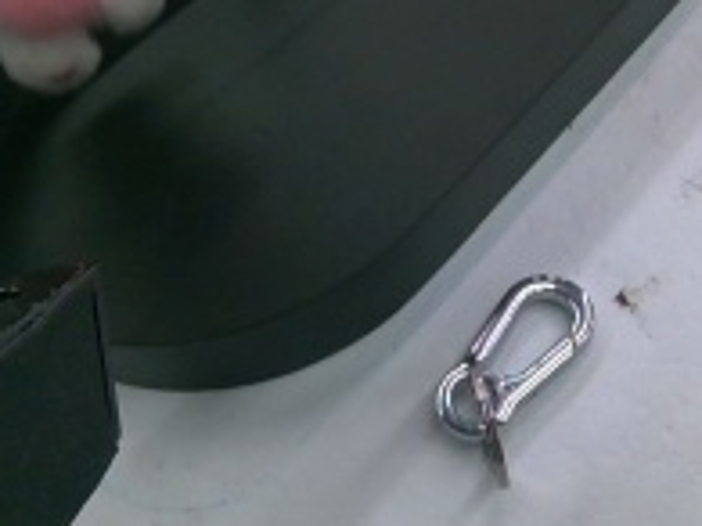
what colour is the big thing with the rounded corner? very dark grey-green, almost black
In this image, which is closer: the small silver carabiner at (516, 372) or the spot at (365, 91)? small silver carabiner
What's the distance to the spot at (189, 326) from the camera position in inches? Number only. 8.2
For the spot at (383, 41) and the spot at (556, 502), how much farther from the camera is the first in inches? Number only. 3.0
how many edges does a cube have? a cube has 12 edges.
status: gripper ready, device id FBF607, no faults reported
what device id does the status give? the device id is FBF607.
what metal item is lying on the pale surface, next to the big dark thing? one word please carabiner
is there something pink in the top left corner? yes, there's a blurry pink and white thing up there.
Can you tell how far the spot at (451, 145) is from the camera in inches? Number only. 8.8
